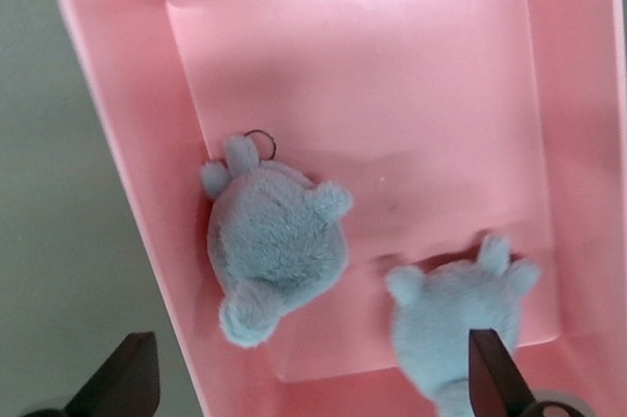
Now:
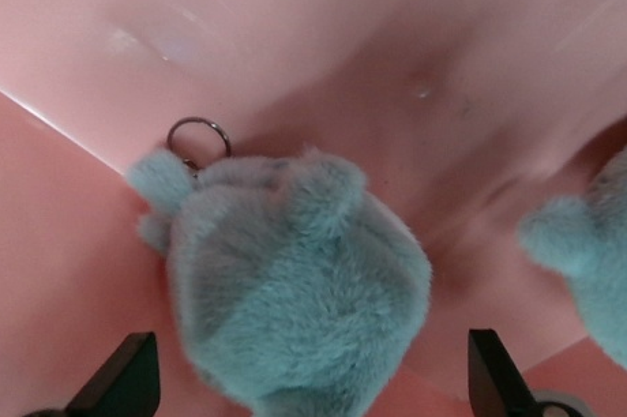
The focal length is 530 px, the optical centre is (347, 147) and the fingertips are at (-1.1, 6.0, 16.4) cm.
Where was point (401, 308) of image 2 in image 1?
[331, 271]
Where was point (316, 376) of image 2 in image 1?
[281, 279]
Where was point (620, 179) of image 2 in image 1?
[443, 272]
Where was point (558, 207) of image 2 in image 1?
[412, 270]
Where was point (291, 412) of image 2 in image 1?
[262, 288]
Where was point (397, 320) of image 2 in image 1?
[327, 275]
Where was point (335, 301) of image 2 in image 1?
[311, 249]
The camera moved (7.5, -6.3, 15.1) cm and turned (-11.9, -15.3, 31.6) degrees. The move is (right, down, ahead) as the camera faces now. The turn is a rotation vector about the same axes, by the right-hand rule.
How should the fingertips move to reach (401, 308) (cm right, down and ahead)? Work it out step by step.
In image 1: (331, 271)
Lens distortion: small
Corrected for the turn = (331, 271) rotated by (11.9, 15.3, -31.6) degrees = (506, 117)
Disparity in y = 117 - 308 = -191 px
Pixels from centre = 117 - 147 = -30 px
Depth = (focal length · move down - pixels from centre · move ahead) / disparity = (530 · (-6.3) - (-30) · 15.1) / (-191) = (-3339 - (-453)) / (-191) = -2886 / (-191) = 15.1 cm
Right of the camera = (x - centre x) · depth / focal length = (401 - 347) · 15.1 / 530 = 1.5 cm
Down from the camera = (y - centre y) · depth / focal length = (308 - 147) · 15.1 / 530 = 4.6 cm
Offset = (right, down, depth) - fingertips = (1.5, 4.6, 15.1) - (-1.1, 6.0, 16.4) = (2.6, -1.4, -1.3) cm
Would the fingertips close on that exact spot? maybe
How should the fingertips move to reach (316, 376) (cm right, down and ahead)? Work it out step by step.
In image 1: (281, 279)
Lens distortion: small
Corrected for the turn = (281, 279) rotated by (11.9, 15.3, -31.6) degrees = (465, 149)
Disparity in y = 149 - 376 = -227 px
Pixels from centre = 149 - 147 = 2 px
Depth = (focal length · move down - pixels from centre · move ahead) / disparity = (530 · (-6.3) - 2 · 15.1) / (-227) = (-3339 - 30.2) / (-227) = -3369.2 / (-227) = 14.8 cm
Right of the camera = (x - centre x) · depth / focal length = (316 - 347) · 14.8 / 530 = -0.9 cm
Down from the camera = (y - centre y) · depth / focal length = (376 - 147) · 14.8 / 530 = 6.4 cm
Offset = (right, down, depth) - fingertips = (-0.9, 6.4, 14.8) - (-1.1, 6.0, 16.4) = (0.2, 0.4, -1.6) cm
Would the fingertips close on that exact spot? yes
